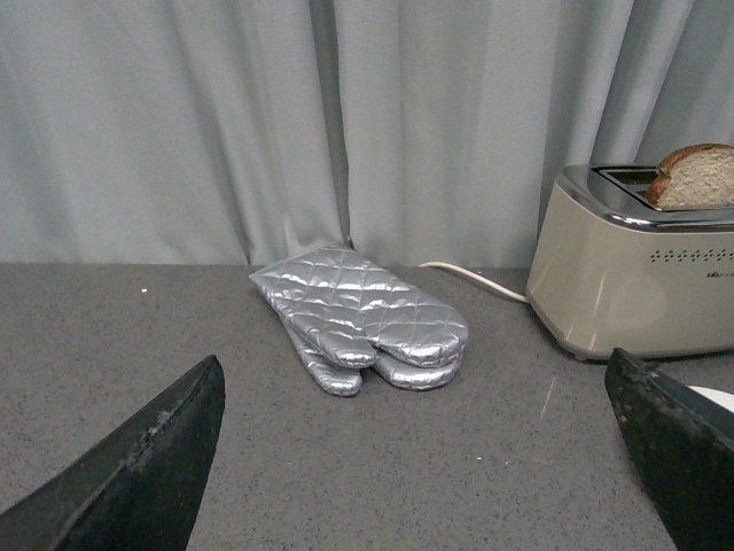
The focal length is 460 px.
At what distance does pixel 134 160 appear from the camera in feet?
1.917

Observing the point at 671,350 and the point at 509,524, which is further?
the point at 671,350

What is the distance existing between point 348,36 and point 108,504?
0.523m

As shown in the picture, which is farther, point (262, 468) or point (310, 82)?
point (310, 82)

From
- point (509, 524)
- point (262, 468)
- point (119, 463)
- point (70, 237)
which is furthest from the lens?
point (70, 237)

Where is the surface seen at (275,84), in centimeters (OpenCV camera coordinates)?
(-10.5, -22.8, 52.7)

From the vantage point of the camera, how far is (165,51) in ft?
1.682

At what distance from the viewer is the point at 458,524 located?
35.2 cm

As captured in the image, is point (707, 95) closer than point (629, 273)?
No

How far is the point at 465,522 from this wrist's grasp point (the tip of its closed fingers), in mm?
308

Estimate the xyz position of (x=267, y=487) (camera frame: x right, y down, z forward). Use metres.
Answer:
(-0.081, 0.169, 0.375)

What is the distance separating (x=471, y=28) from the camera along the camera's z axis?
50.7 centimetres

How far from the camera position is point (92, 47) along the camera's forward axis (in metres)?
0.510

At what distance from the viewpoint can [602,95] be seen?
53.4 centimetres

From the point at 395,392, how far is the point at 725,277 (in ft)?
1.123

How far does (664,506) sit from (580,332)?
445mm

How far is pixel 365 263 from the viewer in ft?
2.024

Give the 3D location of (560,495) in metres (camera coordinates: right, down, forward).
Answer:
(0.159, 0.175, 0.374)

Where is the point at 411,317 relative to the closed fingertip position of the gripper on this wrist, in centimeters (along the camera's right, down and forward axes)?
(3.9, 2.0, 40.4)

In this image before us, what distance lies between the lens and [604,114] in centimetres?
57.3

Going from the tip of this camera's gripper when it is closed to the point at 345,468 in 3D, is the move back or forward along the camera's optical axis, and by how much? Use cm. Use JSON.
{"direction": "forward", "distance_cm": 28.9}

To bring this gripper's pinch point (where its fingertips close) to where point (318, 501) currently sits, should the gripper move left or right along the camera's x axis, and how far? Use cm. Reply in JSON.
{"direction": "left", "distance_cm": 4.9}

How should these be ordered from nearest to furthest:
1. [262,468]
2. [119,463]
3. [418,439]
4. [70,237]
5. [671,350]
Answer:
[119,463]
[262,468]
[418,439]
[671,350]
[70,237]

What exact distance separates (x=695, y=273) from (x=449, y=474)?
304mm

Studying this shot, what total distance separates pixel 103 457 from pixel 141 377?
0.460m

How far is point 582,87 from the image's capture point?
1.759ft

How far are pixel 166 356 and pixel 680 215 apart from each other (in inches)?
21.14
